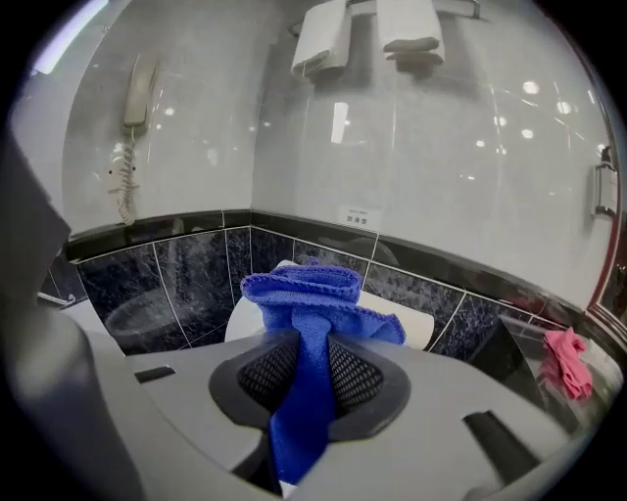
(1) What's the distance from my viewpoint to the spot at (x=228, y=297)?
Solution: 0.545 meters
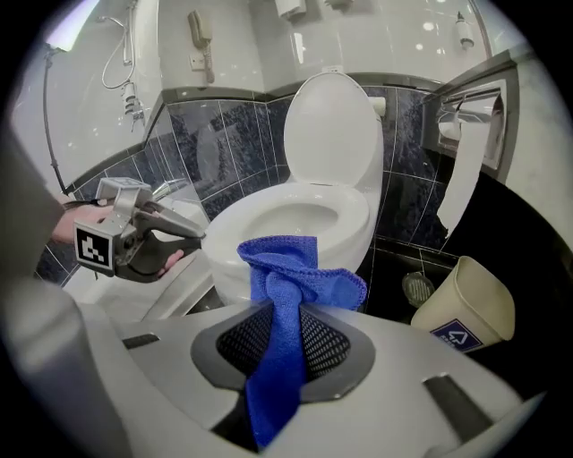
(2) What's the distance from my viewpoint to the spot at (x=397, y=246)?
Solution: 0.698 meters
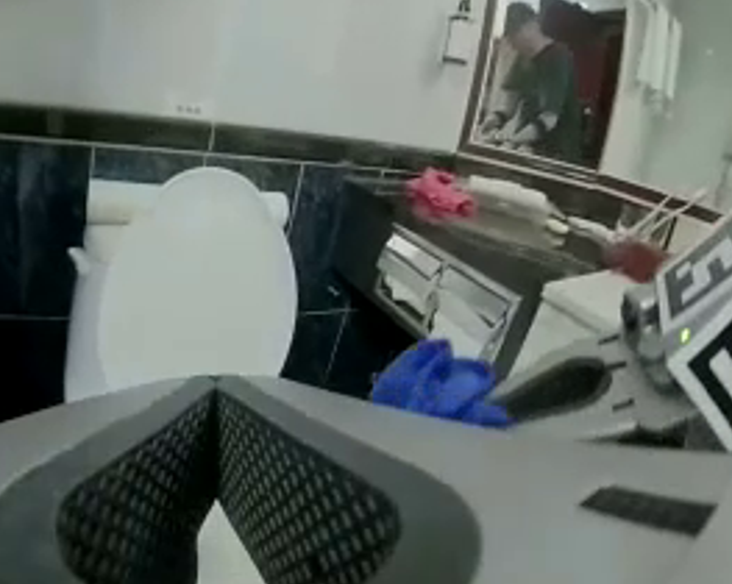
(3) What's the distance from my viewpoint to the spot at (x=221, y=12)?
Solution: 0.639 meters
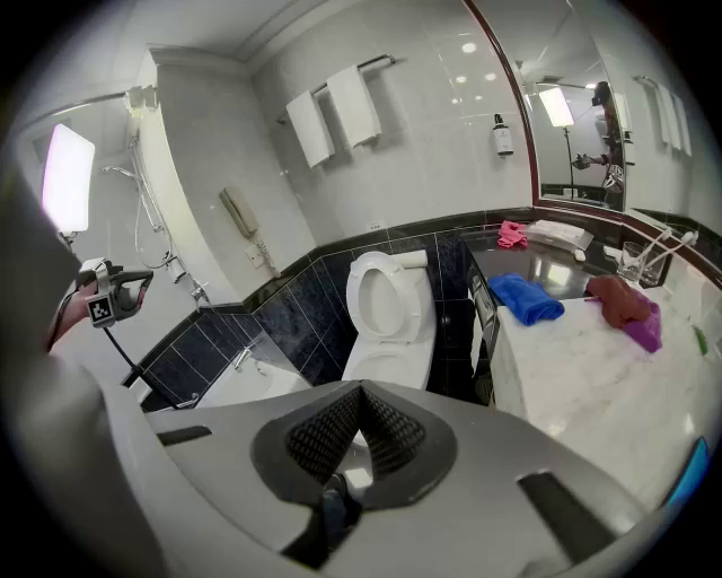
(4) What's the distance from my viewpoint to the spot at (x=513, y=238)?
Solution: 0.486 meters
